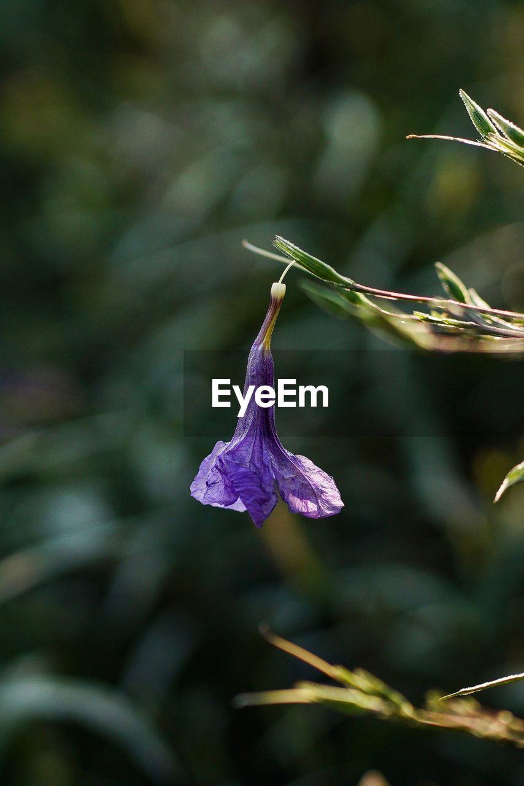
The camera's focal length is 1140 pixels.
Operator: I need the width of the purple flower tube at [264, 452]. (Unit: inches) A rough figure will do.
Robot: 1 inch.
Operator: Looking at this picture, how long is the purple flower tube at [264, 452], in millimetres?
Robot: 42 millimetres.
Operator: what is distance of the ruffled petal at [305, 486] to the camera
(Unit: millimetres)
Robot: 206 millimetres.
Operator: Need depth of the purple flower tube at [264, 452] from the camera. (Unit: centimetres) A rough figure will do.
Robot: 21 centimetres.
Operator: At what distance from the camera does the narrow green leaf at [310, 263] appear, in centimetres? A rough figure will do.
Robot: 19 centimetres.
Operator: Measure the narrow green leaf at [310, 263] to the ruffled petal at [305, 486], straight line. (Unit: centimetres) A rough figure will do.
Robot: 4 centimetres.
